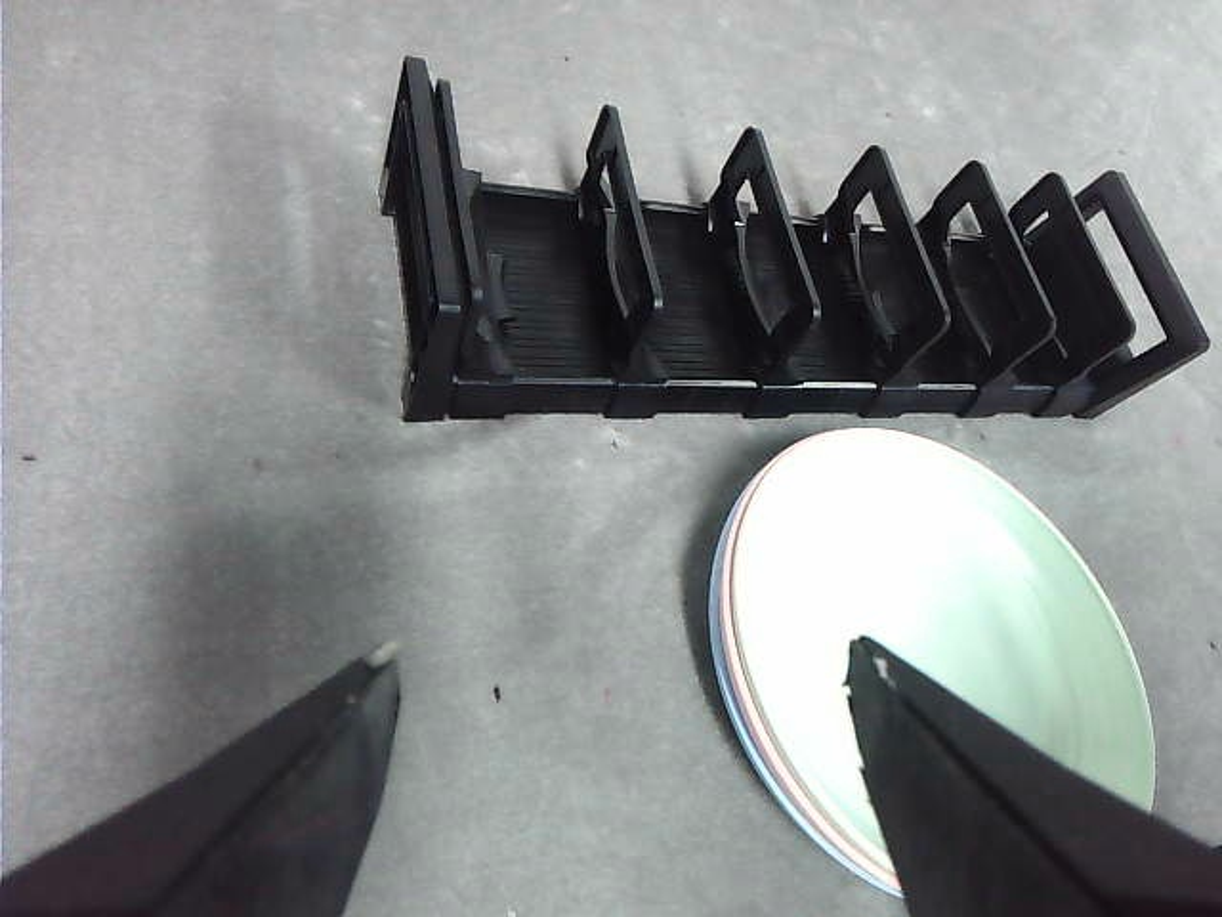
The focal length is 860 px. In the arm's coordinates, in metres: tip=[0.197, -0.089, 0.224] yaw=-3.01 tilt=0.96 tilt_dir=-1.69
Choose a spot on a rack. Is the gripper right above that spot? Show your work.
Rack: at (587, 300)
Where the gripper would land: (419, 863)
Gap right in the picture ≈ 0.045 m
Gap up in the picture ≈ 0.240 m
Picture right, in the arm's axes = (cos(yaw), sin(yaw)) = (cos(-3.01), sin(-3.01)) = (-0.991, -0.131)
Picture up, in the arm's axes = (-sin(yaw), cos(yaw)) = (0.131, -0.991)
Move = gap right × picture right + gap up × picture up = 0.045 × (-0.991, -0.131) + 0.240 × (0.131, -0.991) = (-0.013, -0.244) m
New position = tip + move = (0.197, -0.089) + (-0.013, -0.244) = (0.184, -0.333) m
Distance to move = √((-0.013)² + (-0.244)²) = 0.244 m
Lined up (within 0.02 m)? 0.244 ≥ 0.02, so no
